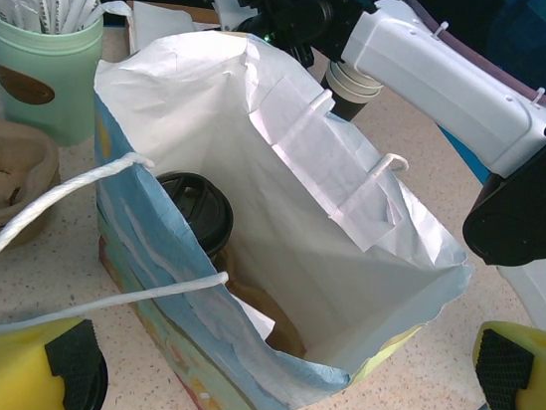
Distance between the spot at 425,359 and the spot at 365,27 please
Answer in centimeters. 39.8
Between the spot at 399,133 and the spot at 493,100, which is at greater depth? spot at 399,133
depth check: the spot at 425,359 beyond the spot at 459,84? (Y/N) Y
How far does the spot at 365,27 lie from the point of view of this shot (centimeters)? 32.3
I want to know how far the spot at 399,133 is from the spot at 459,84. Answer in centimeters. 42.6
